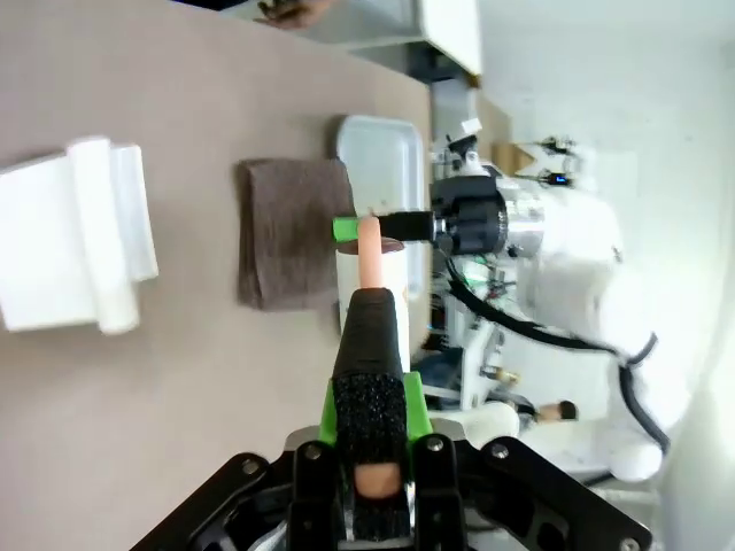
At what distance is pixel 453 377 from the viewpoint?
2.586 metres

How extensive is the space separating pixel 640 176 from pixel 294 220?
348.9cm

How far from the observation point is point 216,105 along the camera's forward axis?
1.164 feet

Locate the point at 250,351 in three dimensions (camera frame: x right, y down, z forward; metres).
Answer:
(-0.140, 0.061, 0.448)

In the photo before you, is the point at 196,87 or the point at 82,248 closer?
the point at 82,248

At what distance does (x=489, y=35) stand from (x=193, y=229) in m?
3.921

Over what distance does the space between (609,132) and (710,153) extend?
3.034 feet

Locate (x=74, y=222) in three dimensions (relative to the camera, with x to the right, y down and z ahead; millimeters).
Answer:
(-173, -43, 191)

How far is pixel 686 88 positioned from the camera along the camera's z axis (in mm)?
2410

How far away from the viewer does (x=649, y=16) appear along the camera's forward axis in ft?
7.678

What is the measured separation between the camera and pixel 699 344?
2.859m

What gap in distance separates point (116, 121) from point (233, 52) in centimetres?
16.0

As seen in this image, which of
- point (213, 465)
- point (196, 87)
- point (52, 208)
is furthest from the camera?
point (213, 465)

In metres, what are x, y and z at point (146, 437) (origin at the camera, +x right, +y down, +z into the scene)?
(-0.207, 0.127, 0.321)

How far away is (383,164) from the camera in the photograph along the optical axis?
705 millimetres

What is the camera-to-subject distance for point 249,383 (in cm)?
45.2

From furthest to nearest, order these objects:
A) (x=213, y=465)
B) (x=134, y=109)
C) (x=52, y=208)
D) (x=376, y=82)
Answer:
1. (x=376, y=82)
2. (x=213, y=465)
3. (x=134, y=109)
4. (x=52, y=208)

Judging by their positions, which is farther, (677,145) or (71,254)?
(677,145)

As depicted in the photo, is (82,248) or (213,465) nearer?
(82,248)

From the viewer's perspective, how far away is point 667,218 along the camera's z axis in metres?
2.841

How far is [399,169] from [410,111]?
143 millimetres

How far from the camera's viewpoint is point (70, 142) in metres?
0.229

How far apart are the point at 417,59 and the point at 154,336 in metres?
3.766
